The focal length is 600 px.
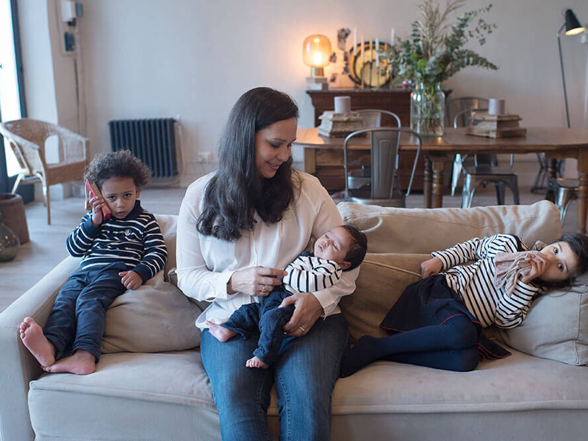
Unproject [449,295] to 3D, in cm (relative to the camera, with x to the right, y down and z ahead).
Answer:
(47, 23, 178)

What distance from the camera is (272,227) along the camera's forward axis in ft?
5.75

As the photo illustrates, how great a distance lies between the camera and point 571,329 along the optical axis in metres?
1.66

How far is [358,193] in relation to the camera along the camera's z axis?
12.0 ft

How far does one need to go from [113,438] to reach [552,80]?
17.4 ft

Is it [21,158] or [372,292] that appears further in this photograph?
[21,158]

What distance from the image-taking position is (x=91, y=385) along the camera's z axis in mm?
1572

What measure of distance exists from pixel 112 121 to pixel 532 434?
16.9 ft

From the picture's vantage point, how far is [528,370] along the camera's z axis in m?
1.62

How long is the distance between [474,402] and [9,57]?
5085 mm

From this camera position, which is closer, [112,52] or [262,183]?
[262,183]

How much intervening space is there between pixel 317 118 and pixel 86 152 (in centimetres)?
203

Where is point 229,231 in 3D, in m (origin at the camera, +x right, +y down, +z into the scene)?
(-0.18, 0.03, 1.71)

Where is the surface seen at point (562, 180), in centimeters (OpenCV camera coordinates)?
(177, -26, 389)

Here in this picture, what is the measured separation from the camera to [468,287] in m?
1.80

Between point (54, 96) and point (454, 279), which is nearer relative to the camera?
point (454, 279)

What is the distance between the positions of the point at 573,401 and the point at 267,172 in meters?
1.02

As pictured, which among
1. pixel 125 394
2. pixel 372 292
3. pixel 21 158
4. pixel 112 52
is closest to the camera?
pixel 125 394

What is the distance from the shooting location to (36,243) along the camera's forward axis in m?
4.22

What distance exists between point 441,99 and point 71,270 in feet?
8.75

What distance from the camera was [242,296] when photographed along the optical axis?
1.72 m

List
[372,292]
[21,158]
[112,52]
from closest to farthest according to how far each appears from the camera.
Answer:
[372,292]
[21,158]
[112,52]

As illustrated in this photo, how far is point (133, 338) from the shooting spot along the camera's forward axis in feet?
5.82
